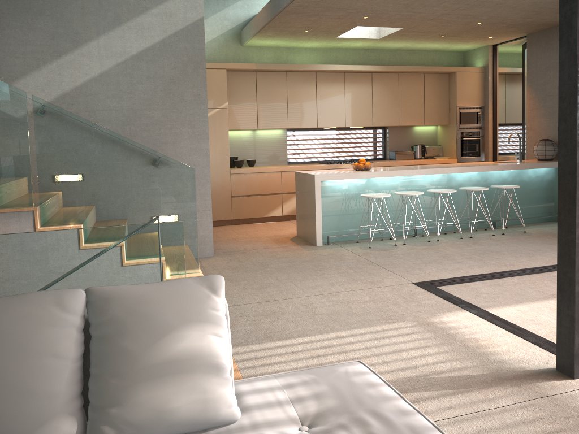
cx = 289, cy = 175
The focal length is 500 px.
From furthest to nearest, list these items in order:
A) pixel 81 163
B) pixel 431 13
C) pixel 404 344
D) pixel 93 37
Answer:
pixel 431 13
pixel 93 37
pixel 81 163
pixel 404 344

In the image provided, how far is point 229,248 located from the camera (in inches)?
246

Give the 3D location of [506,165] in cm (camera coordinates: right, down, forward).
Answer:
(304, -13, 701)

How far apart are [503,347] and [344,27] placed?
528 centimetres

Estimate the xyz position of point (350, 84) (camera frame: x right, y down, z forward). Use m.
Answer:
(1.06, -1.58, 8.69)

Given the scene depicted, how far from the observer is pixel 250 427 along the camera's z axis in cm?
166

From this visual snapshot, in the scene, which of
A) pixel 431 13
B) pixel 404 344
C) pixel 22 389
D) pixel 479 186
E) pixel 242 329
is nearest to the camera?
pixel 22 389

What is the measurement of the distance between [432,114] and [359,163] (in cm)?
308

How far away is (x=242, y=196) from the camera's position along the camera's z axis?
804 centimetres

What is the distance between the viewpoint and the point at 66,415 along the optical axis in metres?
1.54

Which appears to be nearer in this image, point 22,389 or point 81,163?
point 22,389

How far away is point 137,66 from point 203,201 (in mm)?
1677

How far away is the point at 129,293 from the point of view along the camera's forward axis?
168cm

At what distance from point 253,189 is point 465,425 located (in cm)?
599

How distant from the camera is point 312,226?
6.33 metres

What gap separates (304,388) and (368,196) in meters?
4.32

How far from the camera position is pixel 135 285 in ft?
5.65

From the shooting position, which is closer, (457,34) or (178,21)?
(178,21)

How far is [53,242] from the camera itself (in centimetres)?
217

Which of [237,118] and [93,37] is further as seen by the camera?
[237,118]

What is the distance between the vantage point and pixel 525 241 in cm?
620

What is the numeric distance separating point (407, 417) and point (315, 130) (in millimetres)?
7600

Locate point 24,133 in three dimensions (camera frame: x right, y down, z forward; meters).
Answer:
(-2.13, -0.34, 4.01)
